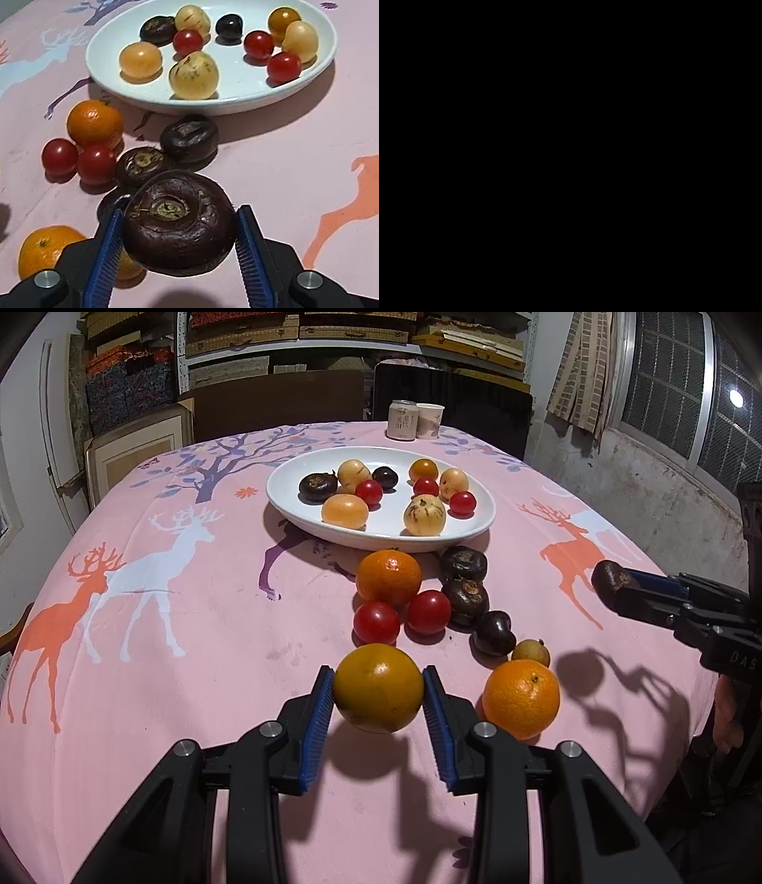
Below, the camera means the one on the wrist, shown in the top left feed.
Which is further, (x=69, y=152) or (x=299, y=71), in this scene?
(x=299, y=71)

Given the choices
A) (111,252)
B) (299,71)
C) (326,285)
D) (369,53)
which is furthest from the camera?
(369,53)

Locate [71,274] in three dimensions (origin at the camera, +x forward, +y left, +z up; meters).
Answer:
(0.085, 0.031, -0.033)

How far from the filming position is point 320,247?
18.6cm

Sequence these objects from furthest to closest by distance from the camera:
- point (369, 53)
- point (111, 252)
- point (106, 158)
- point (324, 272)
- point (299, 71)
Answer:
point (369, 53) > point (299, 71) > point (106, 158) > point (324, 272) > point (111, 252)

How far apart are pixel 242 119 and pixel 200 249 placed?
184 millimetres

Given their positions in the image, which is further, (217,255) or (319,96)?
(319,96)

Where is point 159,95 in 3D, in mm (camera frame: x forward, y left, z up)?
(306, 27, 52)

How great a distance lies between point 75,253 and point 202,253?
0.136 ft

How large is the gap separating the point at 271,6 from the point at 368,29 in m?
0.127

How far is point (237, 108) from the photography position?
254mm

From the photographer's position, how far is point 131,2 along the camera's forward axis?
528mm

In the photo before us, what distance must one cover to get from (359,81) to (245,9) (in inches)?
7.31

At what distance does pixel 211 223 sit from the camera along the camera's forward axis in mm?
116

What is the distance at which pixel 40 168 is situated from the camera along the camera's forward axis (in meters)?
0.270

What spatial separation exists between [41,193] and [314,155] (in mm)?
208

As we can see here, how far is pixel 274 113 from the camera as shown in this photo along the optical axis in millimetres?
279

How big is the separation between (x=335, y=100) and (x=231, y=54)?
0.119 meters

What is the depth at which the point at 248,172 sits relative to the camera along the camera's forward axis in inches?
9.40

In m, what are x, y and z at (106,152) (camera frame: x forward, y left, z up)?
(0.239, 0.058, 0.001)

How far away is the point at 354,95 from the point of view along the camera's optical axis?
28.1 cm

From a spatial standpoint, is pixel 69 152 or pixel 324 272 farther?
pixel 69 152

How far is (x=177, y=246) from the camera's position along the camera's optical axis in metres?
0.112
